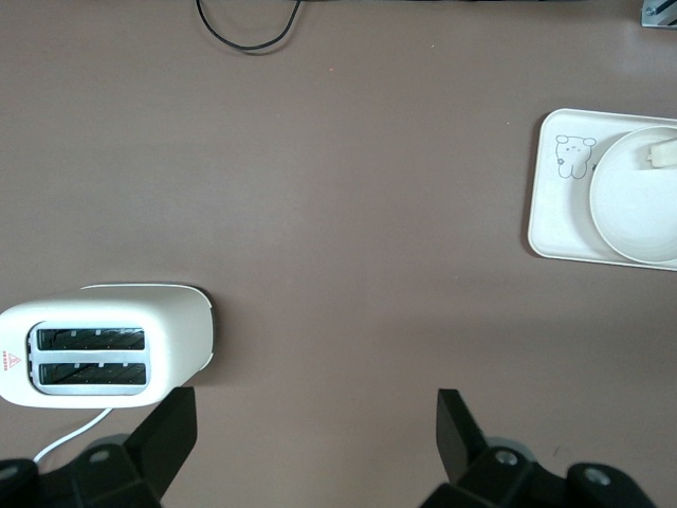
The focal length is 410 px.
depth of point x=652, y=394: 63.2 cm
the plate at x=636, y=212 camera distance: 61.4 cm
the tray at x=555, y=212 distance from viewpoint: 61.7 cm
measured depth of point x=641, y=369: 63.1 cm
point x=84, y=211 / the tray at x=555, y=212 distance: 72.5 cm
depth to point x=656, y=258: 61.5 cm
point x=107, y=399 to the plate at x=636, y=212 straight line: 77.7 cm
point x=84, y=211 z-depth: 63.2 cm
